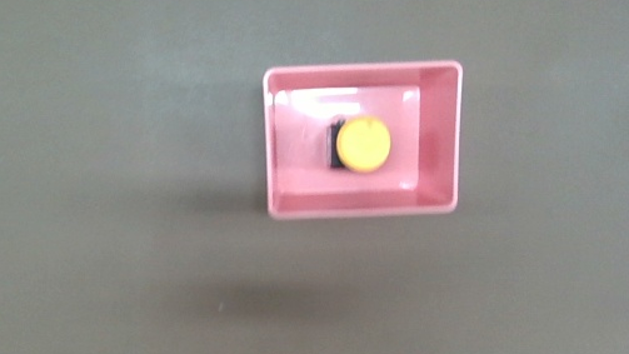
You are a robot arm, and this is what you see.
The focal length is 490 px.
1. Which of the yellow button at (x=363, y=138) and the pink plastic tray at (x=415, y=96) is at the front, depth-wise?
yellow button
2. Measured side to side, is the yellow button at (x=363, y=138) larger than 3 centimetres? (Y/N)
Y
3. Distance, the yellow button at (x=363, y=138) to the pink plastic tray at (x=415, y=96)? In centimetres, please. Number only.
11
